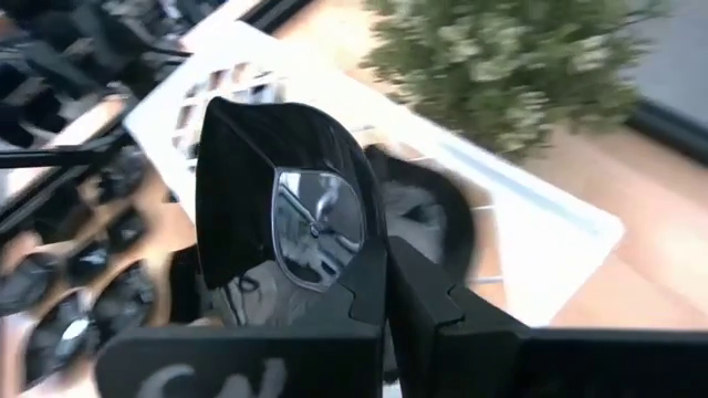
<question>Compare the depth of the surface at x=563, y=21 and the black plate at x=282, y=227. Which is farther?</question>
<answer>the surface at x=563, y=21</answer>
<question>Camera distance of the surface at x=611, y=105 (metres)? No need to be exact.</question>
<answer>around 0.20 metres</answer>
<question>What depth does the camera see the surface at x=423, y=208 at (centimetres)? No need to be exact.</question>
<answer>around 18 centimetres</answer>
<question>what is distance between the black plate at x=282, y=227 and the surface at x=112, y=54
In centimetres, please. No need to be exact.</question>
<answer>around 36 centimetres</answer>
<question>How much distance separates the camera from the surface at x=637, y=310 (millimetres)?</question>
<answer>around 254 millimetres</answer>
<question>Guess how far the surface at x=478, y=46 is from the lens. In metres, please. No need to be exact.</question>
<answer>around 0.19 metres</answer>
